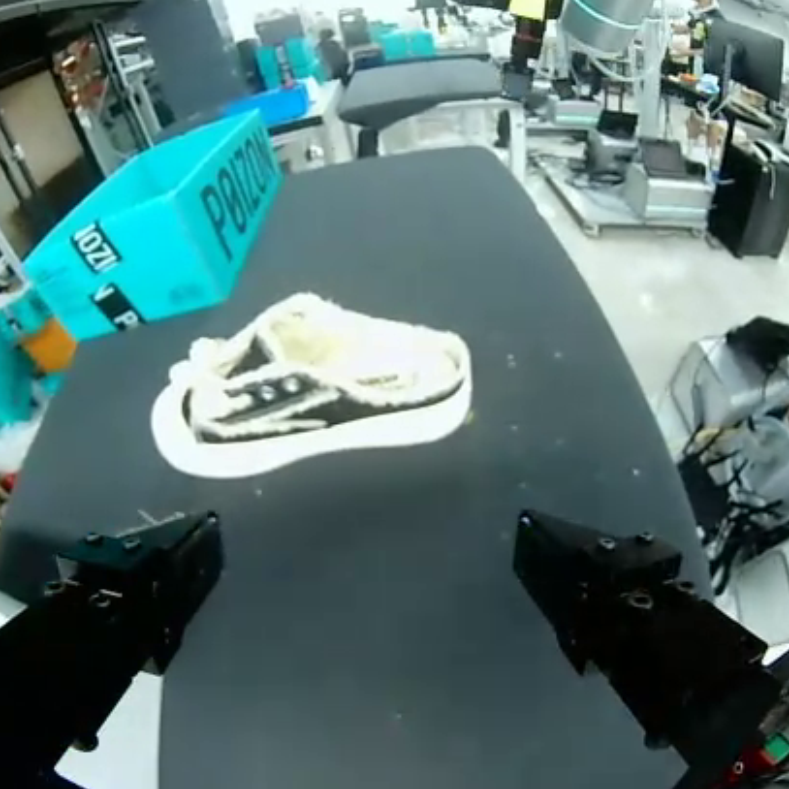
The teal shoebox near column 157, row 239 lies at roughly 396 mm from the camera.
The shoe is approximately 116 mm in width.
